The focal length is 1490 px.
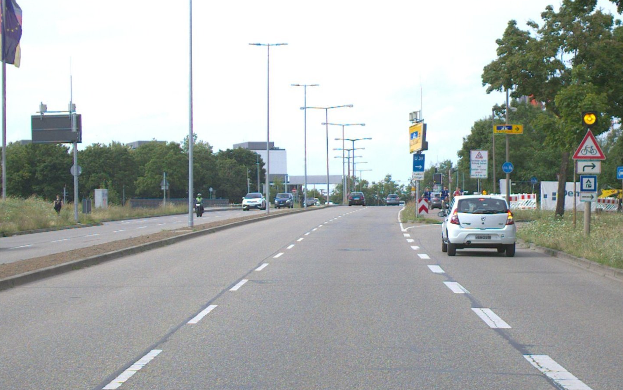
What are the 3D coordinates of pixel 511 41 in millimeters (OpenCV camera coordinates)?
(7647, -5832, 57001)

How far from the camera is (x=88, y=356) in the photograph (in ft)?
46.2

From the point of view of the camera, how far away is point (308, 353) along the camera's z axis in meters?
14.5

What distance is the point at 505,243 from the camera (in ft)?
121

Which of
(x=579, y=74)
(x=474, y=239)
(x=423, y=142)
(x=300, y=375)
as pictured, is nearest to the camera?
(x=300, y=375)

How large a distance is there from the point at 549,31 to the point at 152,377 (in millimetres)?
48037

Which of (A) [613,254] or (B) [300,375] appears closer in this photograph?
(B) [300,375]

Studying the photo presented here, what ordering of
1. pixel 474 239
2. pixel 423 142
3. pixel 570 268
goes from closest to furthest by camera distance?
pixel 570 268 → pixel 474 239 → pixel 423 142

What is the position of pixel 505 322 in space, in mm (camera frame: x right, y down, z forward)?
(2377, 1546, 18182)

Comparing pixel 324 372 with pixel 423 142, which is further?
pixel 423 142

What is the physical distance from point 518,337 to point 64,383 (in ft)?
20.3

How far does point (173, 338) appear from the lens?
51.8 ft

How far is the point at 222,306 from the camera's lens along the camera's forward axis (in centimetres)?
1990

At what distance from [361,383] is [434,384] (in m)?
0.61

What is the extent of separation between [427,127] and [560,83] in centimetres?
2030

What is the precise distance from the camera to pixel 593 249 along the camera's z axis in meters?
34.3

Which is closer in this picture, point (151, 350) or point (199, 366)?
point (199, 366)

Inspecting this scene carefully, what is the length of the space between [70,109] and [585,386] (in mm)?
68518

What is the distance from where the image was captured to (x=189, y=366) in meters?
13.4

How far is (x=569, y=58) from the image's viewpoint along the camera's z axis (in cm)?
5596

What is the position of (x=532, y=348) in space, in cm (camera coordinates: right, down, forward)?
(226, 156, 1517)

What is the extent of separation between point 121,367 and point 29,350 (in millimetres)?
1724

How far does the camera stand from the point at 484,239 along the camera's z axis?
36043 millimetres
